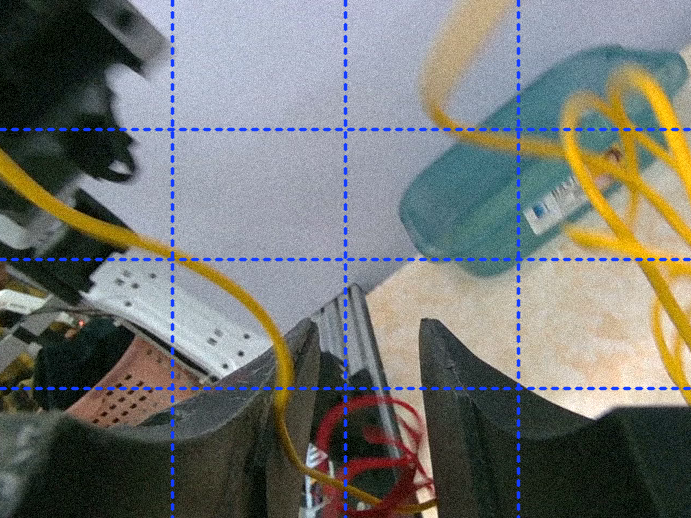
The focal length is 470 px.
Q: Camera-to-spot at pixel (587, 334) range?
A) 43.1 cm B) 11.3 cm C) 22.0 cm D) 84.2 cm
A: A
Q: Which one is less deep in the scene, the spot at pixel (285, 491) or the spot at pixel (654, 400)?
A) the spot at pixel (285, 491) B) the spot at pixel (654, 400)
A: A
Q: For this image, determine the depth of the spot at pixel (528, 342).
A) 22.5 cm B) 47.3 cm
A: B
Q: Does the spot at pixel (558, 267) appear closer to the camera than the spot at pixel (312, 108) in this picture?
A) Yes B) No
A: A
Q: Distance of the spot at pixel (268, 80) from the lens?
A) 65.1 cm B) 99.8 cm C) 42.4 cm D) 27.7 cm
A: A
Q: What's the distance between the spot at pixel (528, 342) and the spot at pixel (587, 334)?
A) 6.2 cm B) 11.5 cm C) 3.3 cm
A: A
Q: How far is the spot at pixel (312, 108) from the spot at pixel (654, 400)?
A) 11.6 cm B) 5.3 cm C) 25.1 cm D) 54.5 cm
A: D
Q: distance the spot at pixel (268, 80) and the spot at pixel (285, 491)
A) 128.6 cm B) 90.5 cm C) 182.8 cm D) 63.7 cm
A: D
